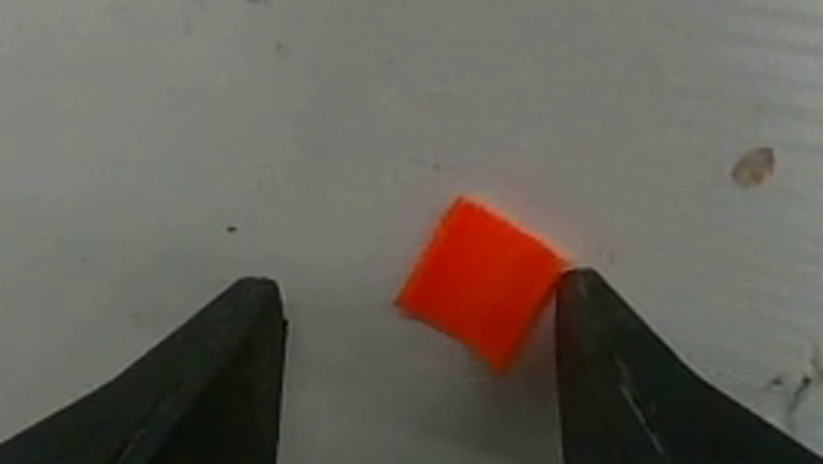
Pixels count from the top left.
<question>From this photo, how wide is the orange-red lego? Tell me briefly.</question>
<answer>Looks like 1.6 cm.</answer>
<question>What's the camera's distance to the orange-red lego? Tell me briefly.</question>
<answer>Roughly 15.1 cm from the viewpoint.</answer>
